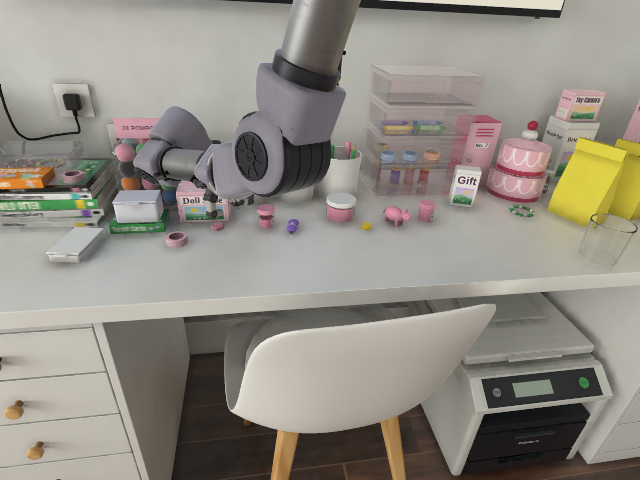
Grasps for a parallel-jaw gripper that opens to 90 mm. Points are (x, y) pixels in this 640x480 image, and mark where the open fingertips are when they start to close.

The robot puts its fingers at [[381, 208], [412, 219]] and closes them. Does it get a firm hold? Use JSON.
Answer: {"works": false, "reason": "misses"}

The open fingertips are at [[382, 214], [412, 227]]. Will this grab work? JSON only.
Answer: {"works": true}

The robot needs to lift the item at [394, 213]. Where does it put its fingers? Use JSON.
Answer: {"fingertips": [[383, 214], [411, 226]]}

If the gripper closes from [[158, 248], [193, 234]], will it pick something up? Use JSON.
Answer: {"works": true}

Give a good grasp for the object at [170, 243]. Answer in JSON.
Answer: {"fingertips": [[160, 243], [193, 239]]}

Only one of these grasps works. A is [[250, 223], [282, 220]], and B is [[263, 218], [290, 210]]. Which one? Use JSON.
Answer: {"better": "A", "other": "finger_hits_object"}

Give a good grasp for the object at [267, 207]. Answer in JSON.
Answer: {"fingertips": [[254, 220], [278, 220]]}

